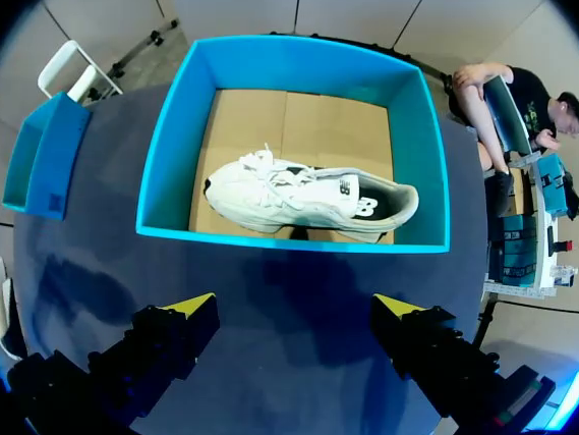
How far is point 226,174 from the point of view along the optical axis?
282 mm

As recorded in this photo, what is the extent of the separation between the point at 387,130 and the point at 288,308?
1.245ft

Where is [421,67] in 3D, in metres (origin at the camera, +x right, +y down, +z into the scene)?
(1.218, -1.404, 1.344)

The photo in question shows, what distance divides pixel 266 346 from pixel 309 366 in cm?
8.9

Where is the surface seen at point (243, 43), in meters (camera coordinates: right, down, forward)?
(-0.072, -0.265, 0.242)

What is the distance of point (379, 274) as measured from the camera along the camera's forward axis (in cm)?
34.3

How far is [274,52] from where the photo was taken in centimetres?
26.5

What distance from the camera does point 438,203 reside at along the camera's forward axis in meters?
0.236

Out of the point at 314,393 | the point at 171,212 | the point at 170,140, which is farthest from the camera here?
the point at 314,393

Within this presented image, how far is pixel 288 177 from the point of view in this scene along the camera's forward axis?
257 mm

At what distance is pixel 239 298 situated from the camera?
32.6 centimetres

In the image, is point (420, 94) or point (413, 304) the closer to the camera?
point (420, 94)

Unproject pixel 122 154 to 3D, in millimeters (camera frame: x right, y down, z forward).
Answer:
(-358, -136, 342)

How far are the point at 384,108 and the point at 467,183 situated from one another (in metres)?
0.273

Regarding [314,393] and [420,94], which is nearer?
[420,94]

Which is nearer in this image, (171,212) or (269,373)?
(171,212)

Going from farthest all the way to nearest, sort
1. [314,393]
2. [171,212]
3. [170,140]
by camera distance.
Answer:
[314,393], [171,212], [170,140]

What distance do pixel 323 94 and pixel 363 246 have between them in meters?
0.318

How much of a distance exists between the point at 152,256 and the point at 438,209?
0.460m

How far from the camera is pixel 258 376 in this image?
12.20 inches

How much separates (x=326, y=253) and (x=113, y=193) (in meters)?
0.439

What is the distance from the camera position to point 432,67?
1.293 metres

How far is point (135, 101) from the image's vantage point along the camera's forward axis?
358mm
